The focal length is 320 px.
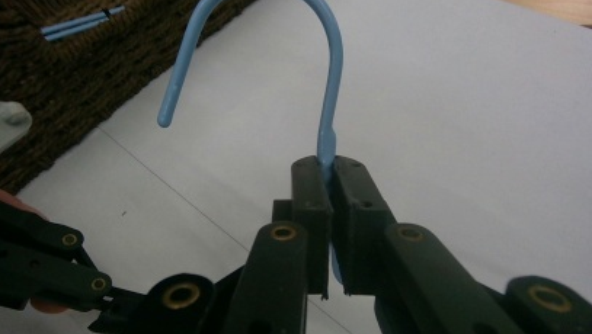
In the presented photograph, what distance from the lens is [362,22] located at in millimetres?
276

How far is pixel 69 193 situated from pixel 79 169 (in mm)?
19

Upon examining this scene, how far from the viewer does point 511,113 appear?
0.730 ft

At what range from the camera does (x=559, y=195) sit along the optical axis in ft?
0.634

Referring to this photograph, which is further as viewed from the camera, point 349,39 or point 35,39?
point 349,39

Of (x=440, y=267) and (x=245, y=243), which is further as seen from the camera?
(x=245, y=243)

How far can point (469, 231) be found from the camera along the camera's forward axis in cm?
18.8

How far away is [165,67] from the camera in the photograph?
0.265 meters

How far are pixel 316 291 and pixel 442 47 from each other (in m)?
0.248

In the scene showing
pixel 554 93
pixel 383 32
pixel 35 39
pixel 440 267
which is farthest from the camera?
pixel 383 32

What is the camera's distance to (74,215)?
0.213 metres

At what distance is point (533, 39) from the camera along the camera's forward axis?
9.90 inches

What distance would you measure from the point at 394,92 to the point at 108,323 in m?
0.223

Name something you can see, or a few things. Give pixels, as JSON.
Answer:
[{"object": "hook", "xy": [330, 38]}]

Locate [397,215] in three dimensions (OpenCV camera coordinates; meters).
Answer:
(0.063, 0.030, 0.196)

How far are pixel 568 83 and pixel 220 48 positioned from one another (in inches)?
10.73

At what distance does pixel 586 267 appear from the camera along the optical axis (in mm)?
174

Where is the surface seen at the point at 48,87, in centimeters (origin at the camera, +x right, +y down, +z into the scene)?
(-16.4, -5.2, 20.8)
